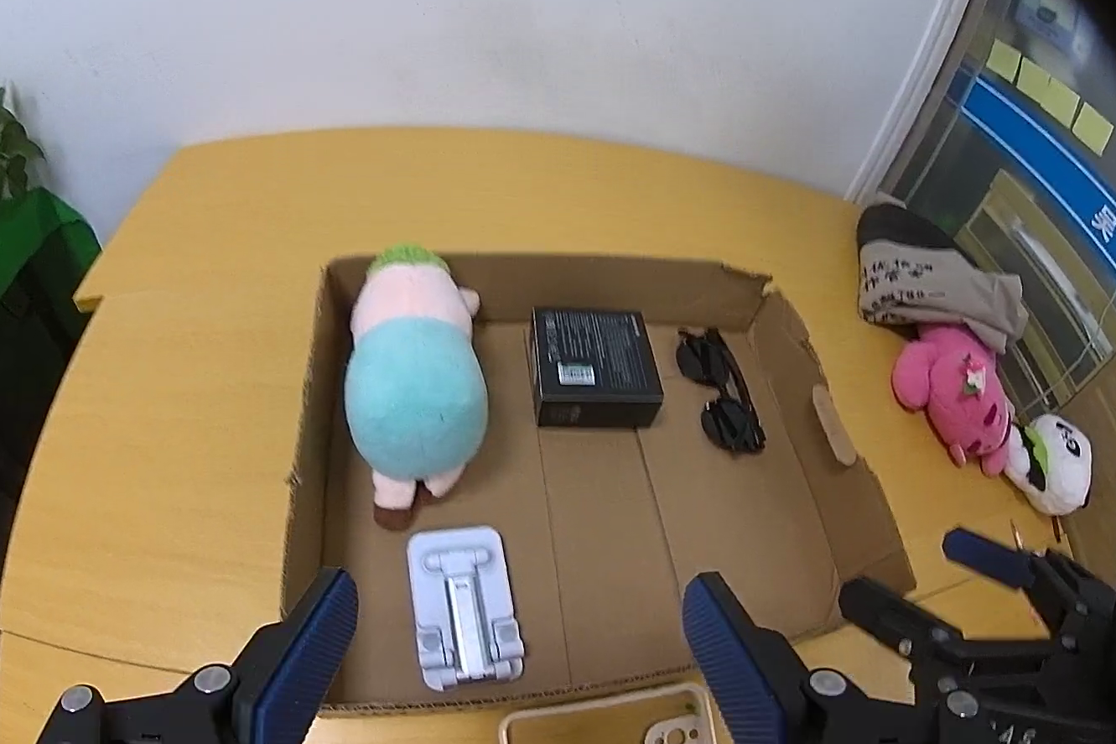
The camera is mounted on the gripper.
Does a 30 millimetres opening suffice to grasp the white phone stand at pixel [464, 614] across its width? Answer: no
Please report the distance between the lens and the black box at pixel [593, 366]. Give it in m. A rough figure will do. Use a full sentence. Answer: From the viewpoint of this photo, the black box at pixel [593, 366] is 0.40 metres away.
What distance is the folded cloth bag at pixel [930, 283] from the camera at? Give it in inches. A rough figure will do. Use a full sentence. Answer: The folded cloth bag at pixel [930, 283] has a depth from the camera of 21 inches.
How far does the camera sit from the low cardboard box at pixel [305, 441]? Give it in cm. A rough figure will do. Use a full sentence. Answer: The distance between the lens and the low cardboard box at pixel [305, 441] is 30 centimetres.
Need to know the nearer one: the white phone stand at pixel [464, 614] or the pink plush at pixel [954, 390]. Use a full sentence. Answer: In the depth comparison of the white phone stand at pixel [464, 614] and the pink plush at pixel [954, 390], the closer one is the white phone stand.
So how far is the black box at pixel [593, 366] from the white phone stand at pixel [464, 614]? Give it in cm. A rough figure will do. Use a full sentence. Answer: Measured point to point, the black box at pixel [593, 366] and the white phone stand at pixel [464, 614] are 21 centimetres apart.
